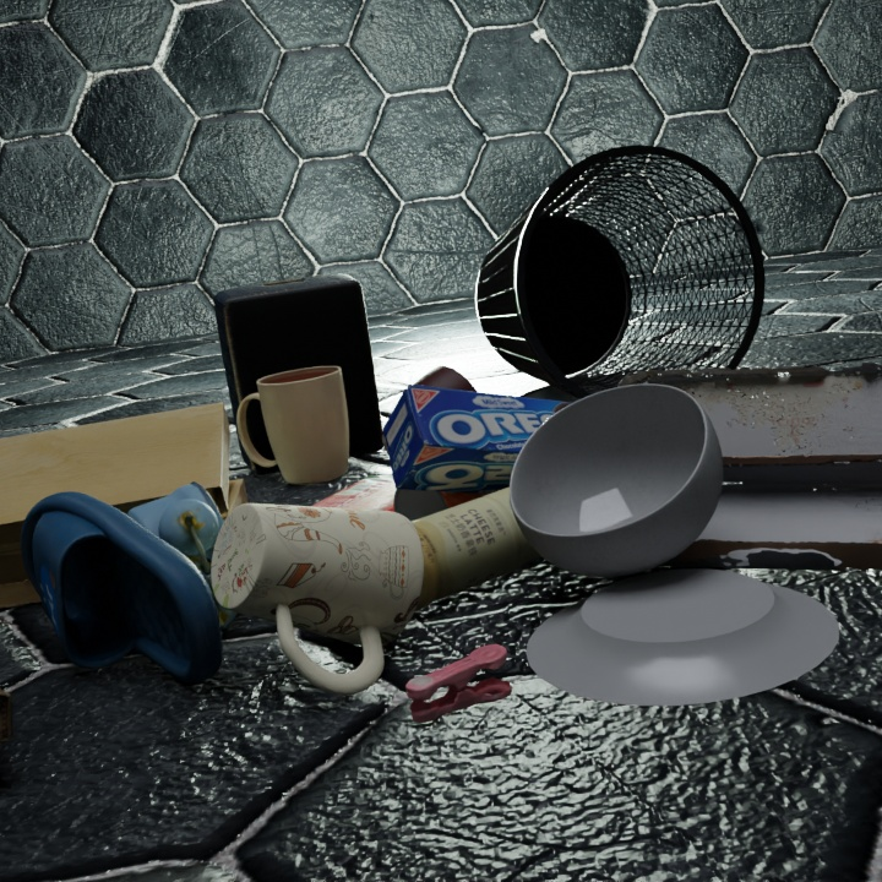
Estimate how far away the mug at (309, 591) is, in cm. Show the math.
Edges: (210, 579), (424, 579)
True size ≈ 12.0 cm
Size in pixels = 424 − 210 = 214 px
Focal length ≈ 1120 px
Depth = focal length × true size / size in pixels = 1120 × 12.0 / 214 = 62.8 cm
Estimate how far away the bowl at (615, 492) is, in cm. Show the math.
Edges: (510, 480), (723, 480)
True size ≈ 13.3 cm
Size in pixels = 723 − 510 = 213 px
Depth = focal length × true size / size in pixels = 1120 × 13.3 / 213 = 69.9 cm
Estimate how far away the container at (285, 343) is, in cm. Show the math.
Edges: (326, 276), (351, 456)
True size ≈ 18.8 cm
Size in pixels = √((351 − 326)² + (456 − 276)²) = 182 px
Depth = focal length × true size / size in pixels = 1120 × 18.8 / 182 = 115.7 cm
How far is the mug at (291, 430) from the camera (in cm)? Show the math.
Edges: (294, 369), (294, 485)
True size ≈ 11.4 cm
Size in pixels = 485 − 369 = 116 px
Depth = focal length × true size / size in pixels = 1120 × 11.4 / 116 = 110.1 cm
